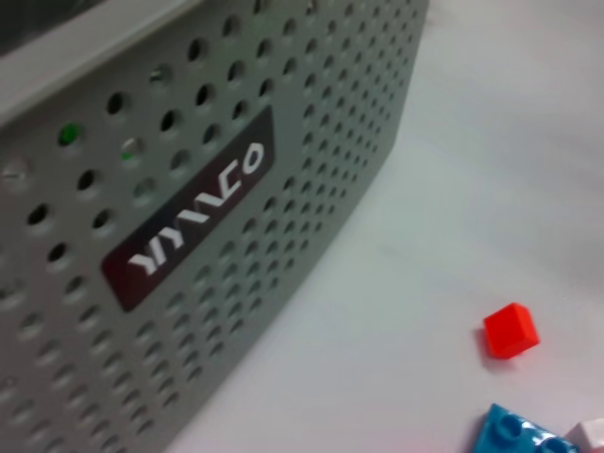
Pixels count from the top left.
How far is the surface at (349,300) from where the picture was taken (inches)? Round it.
10 in
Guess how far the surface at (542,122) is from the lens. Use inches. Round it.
13 in
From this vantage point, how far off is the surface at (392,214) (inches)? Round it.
11 in
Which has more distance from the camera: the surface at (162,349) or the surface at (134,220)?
The surface at (162,349)
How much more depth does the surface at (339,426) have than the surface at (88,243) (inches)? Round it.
4 in
